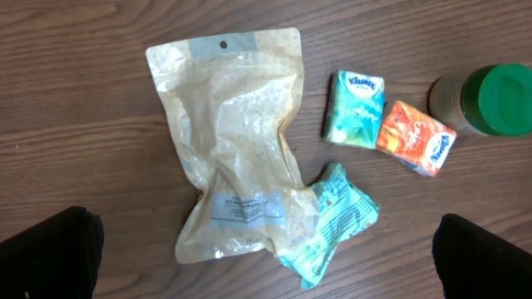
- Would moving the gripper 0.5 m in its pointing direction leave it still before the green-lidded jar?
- No
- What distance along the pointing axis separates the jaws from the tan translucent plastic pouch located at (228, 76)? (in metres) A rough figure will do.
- 0.25 m
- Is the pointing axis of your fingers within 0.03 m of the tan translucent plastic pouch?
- No
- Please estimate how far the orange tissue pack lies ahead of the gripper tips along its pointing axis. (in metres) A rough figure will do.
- 0.25 m
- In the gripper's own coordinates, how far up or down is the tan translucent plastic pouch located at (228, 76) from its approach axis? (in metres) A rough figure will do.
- Down: 0.06 m
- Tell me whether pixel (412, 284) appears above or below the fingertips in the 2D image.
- Below
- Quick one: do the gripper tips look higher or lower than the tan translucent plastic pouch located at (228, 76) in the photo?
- Lower
